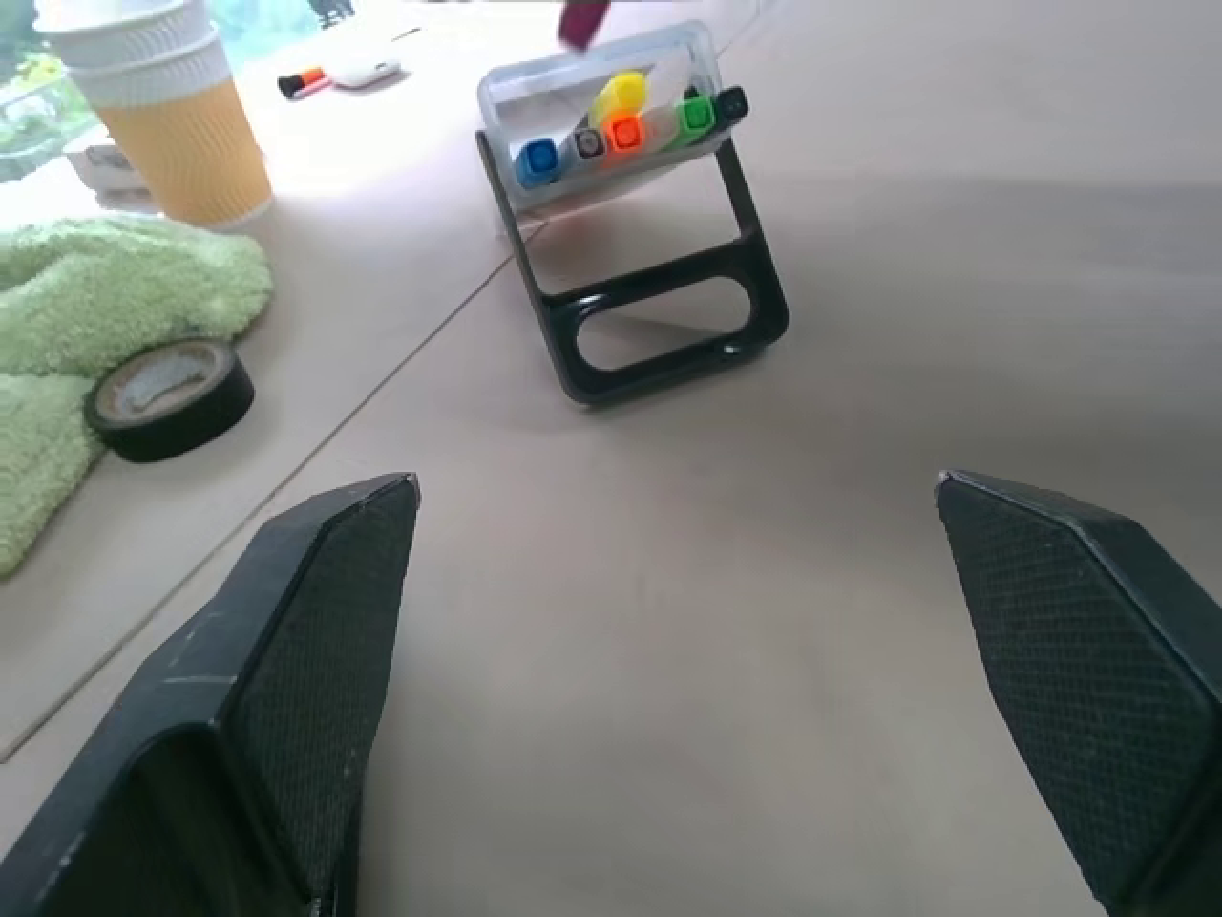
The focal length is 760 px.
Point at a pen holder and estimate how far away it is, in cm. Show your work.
Location: (548, 100)
Opposite edges: (584, 56), (676, 379)
Apparent size = √((676 - 584)² + (379 - 56)²) = 336 px
Real size ≈ 10.1 cm
Distance = focal length · real size / apparent size = 760 · 10.1 / 336 = 22.8 cm
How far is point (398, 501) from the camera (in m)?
0.092
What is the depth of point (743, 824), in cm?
13.9
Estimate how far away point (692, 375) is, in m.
0.246
